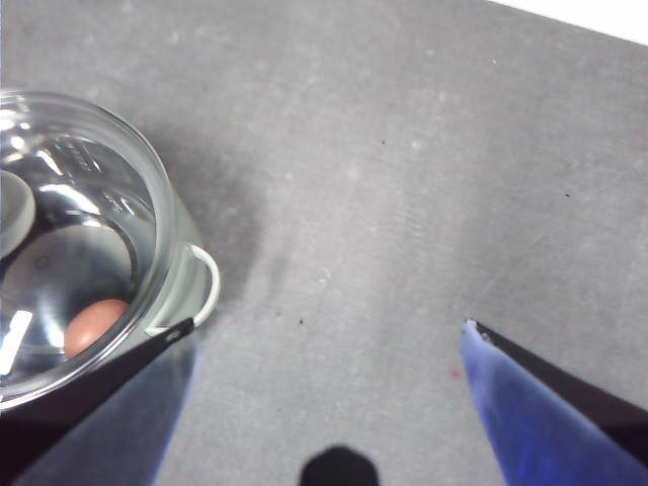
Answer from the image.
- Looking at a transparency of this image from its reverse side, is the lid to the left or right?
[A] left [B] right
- B
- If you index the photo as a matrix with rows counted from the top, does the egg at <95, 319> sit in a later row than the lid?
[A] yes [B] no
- A
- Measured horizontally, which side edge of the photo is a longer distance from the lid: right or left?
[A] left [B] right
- B
